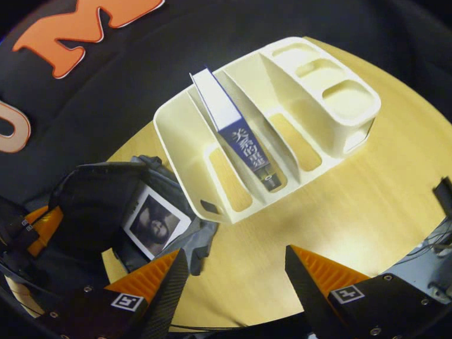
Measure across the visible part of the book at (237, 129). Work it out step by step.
True size ≈ 3.0 cm
Endpoints: (222, 139), (247, 123)
Size in pixels = √((247 − 222)² + (139 − 123)²) = 30 px
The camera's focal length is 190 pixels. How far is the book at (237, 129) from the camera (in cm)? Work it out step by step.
Distance from the camera = focal length × true size / size in pixels = 190 × 3.0 / 30 = 19.0 cm
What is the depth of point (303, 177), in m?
0.353
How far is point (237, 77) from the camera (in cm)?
32.9
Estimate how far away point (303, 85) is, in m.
0.243
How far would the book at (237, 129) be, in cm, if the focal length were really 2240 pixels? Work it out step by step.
Distance from the camera = focal length × true size / size in pixels = 2240 × 3.0 / 30 = 224.0 cm
